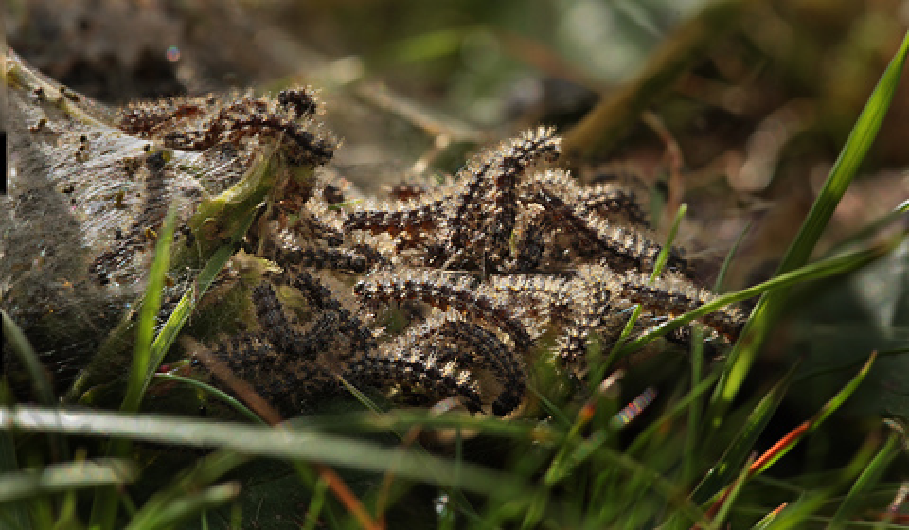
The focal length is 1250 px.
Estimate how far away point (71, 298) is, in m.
0.106
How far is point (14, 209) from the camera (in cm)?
11.2
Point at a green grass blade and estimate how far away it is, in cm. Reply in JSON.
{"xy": [767, 286], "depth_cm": 9.7}
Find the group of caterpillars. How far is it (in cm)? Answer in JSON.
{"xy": [434, 271], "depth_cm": 11.2}
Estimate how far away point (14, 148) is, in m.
0.116
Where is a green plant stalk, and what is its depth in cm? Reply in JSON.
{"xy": [639, 309], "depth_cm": 10.4}
